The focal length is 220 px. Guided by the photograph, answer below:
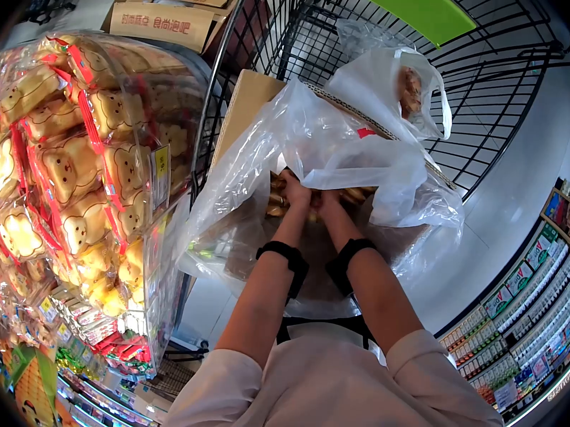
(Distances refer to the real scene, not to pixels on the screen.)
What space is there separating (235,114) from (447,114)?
282 millimetres

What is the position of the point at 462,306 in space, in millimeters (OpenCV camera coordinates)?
(2191, 1157, 1858)

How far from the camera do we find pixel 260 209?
475mm

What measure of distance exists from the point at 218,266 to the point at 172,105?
0.918ft

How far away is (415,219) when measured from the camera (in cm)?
23.7

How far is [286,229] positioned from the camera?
1.137ft

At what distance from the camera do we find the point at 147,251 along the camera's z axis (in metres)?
0.274

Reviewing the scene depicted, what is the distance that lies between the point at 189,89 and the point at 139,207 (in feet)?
0.724

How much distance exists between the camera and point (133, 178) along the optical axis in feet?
0.616

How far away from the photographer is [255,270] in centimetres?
28.3

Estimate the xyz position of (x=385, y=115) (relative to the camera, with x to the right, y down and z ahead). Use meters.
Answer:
(0.225, -0.222, 0.421)

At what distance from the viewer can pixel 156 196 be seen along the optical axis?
0.247 meters

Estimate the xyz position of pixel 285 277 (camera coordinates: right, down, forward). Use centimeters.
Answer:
(0.0, 8.9, 29.5)

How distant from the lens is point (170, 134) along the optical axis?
10.15 inches

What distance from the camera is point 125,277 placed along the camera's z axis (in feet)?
0.916
